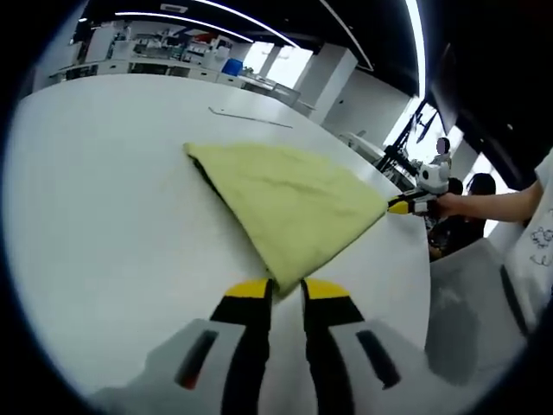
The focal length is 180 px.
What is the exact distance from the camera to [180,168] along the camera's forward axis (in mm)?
181

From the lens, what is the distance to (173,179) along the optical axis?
6.43 inches

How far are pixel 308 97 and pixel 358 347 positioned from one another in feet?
16.155

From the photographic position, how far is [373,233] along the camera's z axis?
0.898ft

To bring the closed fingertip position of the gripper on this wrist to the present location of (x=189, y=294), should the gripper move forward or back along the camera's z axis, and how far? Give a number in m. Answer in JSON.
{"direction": "back", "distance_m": 0.029}

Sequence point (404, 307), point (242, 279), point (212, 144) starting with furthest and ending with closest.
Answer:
point (212, 144), point (404, 307), point (242, 279)

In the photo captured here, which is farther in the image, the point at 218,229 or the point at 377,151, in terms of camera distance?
the point at 377,151

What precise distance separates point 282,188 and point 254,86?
3.329 meters

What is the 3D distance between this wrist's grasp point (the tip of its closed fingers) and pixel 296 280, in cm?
2.3

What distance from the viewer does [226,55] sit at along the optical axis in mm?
1757

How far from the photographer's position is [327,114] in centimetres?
495.2

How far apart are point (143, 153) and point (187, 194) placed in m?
0.092

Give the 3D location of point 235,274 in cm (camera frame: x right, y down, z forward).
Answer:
(-3.6, 5.3, 12.4)

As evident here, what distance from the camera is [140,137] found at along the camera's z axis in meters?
0.183

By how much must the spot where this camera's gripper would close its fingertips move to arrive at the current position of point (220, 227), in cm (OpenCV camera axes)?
(-5.3, -2.9, 2.6)

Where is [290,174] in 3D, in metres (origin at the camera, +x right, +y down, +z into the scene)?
(0.010, -0.045, 0.283)

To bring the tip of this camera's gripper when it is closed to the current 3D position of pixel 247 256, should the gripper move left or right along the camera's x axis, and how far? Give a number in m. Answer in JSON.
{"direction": "left", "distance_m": 0.027}

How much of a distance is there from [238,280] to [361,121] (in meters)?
5.440

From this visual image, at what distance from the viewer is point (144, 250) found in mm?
98

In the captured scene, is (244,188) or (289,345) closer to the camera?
(289,345)

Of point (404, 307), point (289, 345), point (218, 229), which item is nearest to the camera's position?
point (289, 345)

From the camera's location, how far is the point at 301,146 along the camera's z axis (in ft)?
1.506

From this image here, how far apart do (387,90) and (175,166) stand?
18.746ft

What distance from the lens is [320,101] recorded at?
4.053m

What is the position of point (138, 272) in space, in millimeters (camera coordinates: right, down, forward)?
(-96, 46, 84)

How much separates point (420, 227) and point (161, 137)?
709 millimetres

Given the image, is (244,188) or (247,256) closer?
(247,256)
